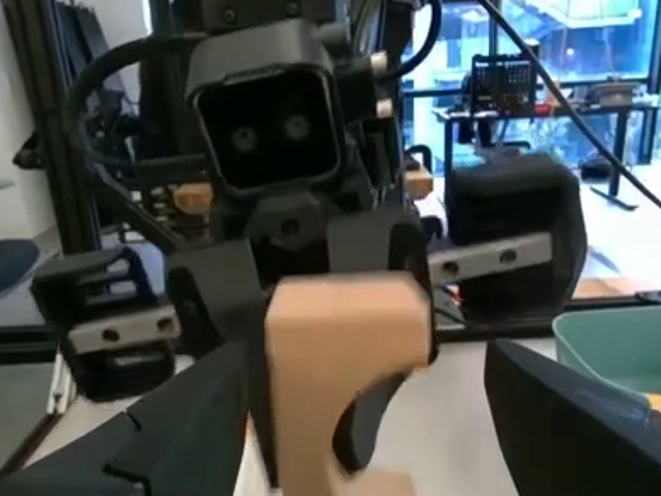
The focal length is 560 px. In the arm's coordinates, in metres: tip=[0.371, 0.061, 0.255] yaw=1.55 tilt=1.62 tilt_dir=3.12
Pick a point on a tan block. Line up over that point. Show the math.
Tan block: pixel (341, 365)
Spot straight below the gripper: (381, 368)
Offset right in the image: about -0.008 m
Offset up in the image: about 0.000 m
Image right, in the arm's axes = (cos(yaw), sin(yaw)) = (cos(1.55), sin(1.55)) = (0.021, 1.000)
Image up, in the arm's axes = (-sin(yaw), cos(yaw)) = (-1.000, 0.021)
Move = offset right * image right + offset up * image up = -0.008 * (0.021, 1.000) + 0.000 * (-1.000, 0.021) = (0.000, -0.008) m
New position = tip + move = (0.371, 0.061) + (0.000, -0.008) = (0.371, 0.053) m
Length of the move = sqrt(0.000^2 + (-0.008)^2) = 0.008 m
Lined up to begin with (within 0.02 m)? 0.008 < 0.02, so yes
